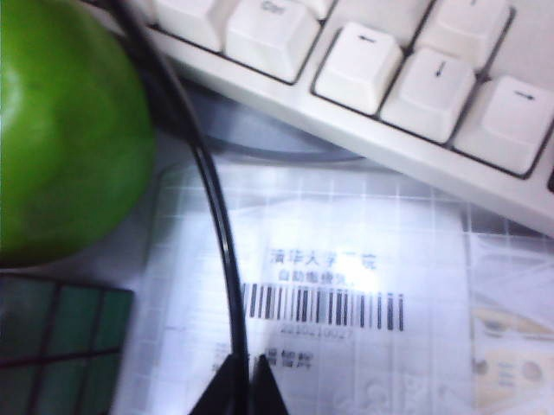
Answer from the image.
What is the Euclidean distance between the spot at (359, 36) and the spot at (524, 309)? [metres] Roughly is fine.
0.09 m
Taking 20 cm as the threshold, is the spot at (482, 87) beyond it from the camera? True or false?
False
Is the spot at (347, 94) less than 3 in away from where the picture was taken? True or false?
False
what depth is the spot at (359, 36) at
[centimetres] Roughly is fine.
10 cm
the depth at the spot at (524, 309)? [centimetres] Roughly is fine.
11 cm
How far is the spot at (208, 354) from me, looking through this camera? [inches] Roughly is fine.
5 in
